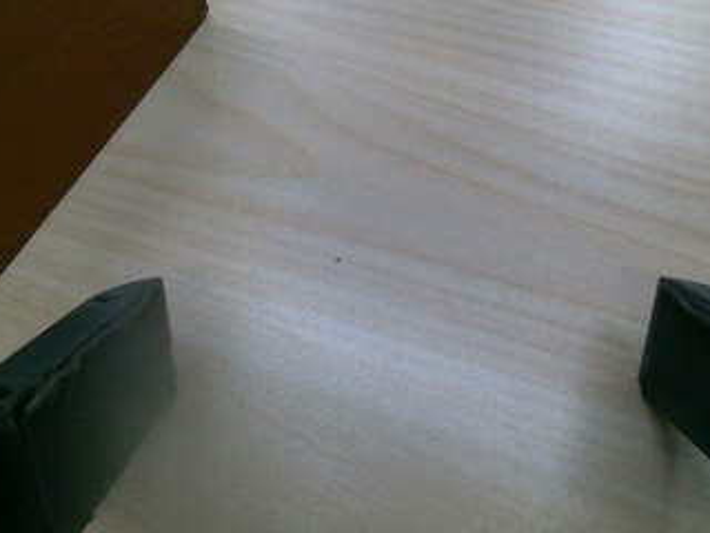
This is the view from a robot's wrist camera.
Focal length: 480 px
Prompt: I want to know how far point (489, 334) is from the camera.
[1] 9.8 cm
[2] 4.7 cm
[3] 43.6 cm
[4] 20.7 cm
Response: [1]

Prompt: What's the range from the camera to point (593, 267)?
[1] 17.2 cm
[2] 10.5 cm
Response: [2]

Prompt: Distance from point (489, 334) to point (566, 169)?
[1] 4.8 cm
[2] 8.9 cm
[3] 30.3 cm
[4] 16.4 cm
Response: [1]

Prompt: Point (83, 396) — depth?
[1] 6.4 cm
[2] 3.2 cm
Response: [1]

